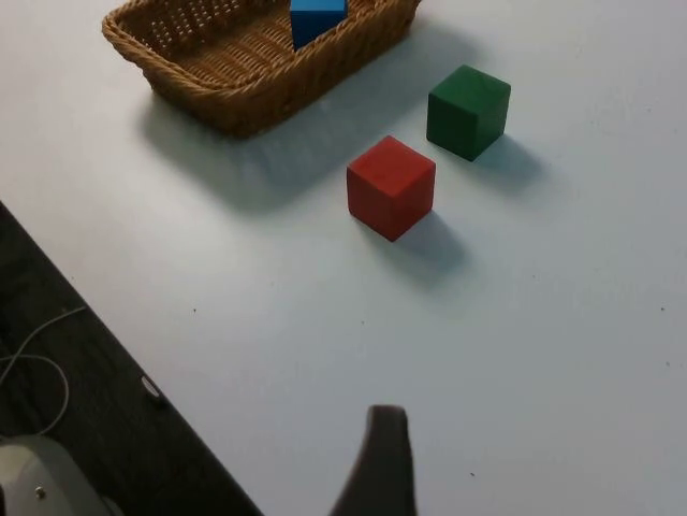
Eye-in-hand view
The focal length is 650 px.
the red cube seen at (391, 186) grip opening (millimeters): 75
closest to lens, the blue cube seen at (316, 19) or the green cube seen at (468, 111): green cube
